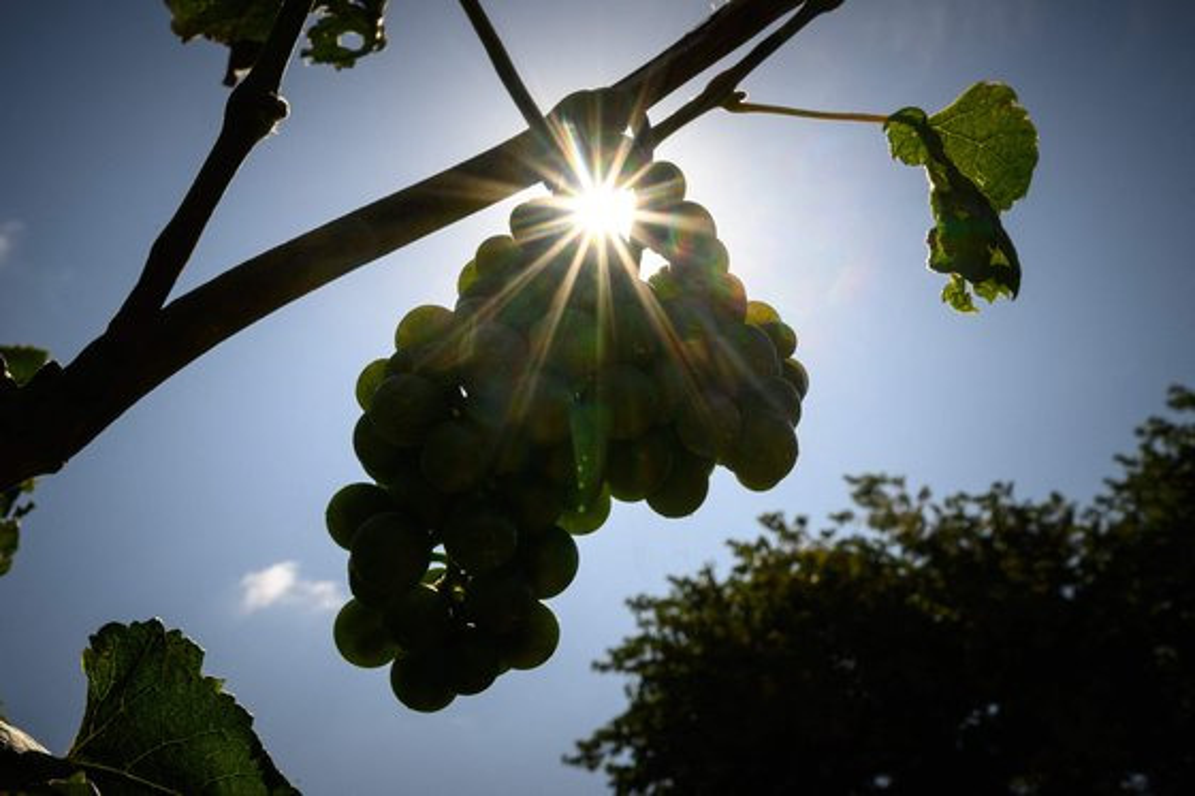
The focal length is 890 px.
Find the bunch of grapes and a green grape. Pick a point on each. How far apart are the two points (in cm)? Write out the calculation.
Bunch of grapes: pixel (549, 427), depth ≈ 16.1 cm
Green grape: pixel (389, 553), depth ≈ 16.2 cm
Gap in the image plane ≈ 3.7 cm
Depth gap = 16.2 - 16.1 = 0.1 cm
Straight-line distance = √(gap in the image plane² + depth gap²) = √(3.7² + 0.1²) = 3.7 cm
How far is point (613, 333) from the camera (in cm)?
17.0
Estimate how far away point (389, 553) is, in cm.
16.2
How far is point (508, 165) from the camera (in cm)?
14.7
